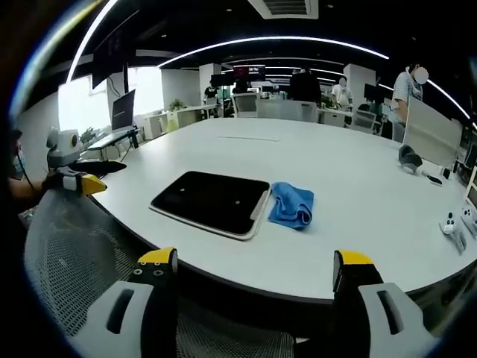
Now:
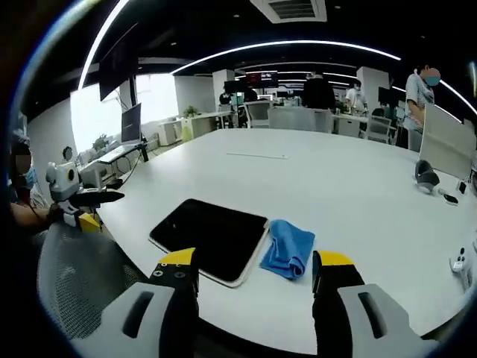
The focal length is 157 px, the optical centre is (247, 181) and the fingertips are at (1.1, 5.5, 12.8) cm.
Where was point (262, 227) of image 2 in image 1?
[264, 189]
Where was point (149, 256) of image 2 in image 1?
[149, 222]
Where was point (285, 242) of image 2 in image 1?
[289, 198]
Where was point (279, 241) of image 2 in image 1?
[284, 198]
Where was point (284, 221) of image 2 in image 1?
[285, 183]
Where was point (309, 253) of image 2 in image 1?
[311, 207]
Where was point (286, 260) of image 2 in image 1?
[293, 213]
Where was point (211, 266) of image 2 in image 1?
[220, 223]
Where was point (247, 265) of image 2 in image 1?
[256, 220]
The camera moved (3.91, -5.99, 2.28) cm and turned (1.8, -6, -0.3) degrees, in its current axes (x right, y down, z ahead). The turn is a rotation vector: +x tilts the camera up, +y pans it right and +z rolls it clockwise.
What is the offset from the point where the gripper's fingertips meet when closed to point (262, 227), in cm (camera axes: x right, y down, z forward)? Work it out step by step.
In image 1: (264, 189)
Lens distortion: small
Corrected for the turn = (264, 189) rotated by (-1.8, 6, 0.3) degrees = (281, 194)
Shift in y = 194 - 227 = -33 px
Pixels from centre = 194 - 181 = 13 px
Depth = (focal length * move down - pixels from centre * move ahead) / shift = (157 * (-5.99) - 13 * 2.28) / (-33) = (-940.43 - 29.64) / (-33) = -970.07 / (-33) = 29.4 cm
Right of the camera ≈ 3.0 cm
Down from the camera ≈ 8.8 cm
Offset = (right, down, depth) - fingertips = (3.0, 8.8, 29.4) - (1.1, 5.5, 12.8) = (1.9, 3.3, 16.6) cm
Would the fingertips close on that exact spot? no
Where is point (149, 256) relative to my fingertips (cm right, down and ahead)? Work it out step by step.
In image 1: (149, 222)
Lens distortion: too large to triangulate
Depth by eye ≈ 23.6 cm
Right of the camera ≈ -19.0 cm
Down from the camera ≈ 14.5 cm
Offset = (right, down, depth) - fingertips = (-19.0, 14.5, 23.6) - (1.1, 5.5, 12.8) = (-20.1, 9.0, 10.8) cm
Would the fingertips close on that exact spot? no
